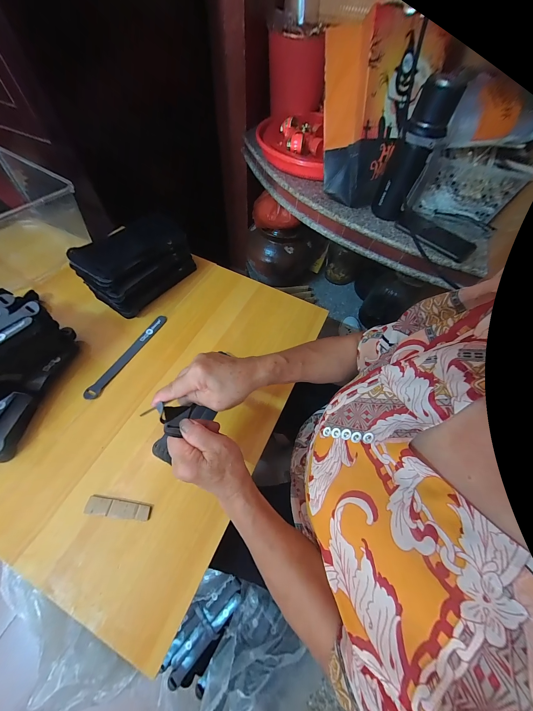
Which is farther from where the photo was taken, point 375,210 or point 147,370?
point 375,210

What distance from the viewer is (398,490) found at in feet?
0.643

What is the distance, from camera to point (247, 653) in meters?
0.515

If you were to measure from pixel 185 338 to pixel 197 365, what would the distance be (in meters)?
0.258

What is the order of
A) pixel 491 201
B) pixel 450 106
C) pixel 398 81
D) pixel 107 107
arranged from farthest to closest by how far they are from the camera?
pixel 107 107 → pixel 491 201 → pixel 398 81 → pixel 450 106

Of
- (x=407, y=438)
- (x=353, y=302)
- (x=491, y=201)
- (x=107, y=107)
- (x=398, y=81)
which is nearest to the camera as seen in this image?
(x=407, y=438)

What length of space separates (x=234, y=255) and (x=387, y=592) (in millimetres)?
1418

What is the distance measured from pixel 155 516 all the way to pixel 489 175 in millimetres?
901

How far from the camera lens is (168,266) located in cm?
51.4

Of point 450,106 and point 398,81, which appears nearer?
point 450,106

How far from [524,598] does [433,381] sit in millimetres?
137

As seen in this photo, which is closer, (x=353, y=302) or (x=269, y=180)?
(x=269, y=180)

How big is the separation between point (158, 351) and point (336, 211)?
1.773 ft

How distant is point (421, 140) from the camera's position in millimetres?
462

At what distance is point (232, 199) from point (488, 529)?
48.66 inches

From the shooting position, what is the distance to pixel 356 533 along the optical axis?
7.92 inches

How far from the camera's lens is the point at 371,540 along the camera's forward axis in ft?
0.623

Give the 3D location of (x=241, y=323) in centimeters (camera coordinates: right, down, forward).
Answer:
(-5.2, -6.7, 50.1)

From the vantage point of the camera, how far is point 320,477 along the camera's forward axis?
257 mm

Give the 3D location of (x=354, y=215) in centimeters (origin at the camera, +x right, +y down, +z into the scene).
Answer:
(21.9, -34.9, 60.4)

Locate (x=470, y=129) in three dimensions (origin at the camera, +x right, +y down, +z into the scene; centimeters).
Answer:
(45.9, -50.8, 54.6)

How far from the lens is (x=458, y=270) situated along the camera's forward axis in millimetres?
527

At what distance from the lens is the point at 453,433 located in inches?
7.25
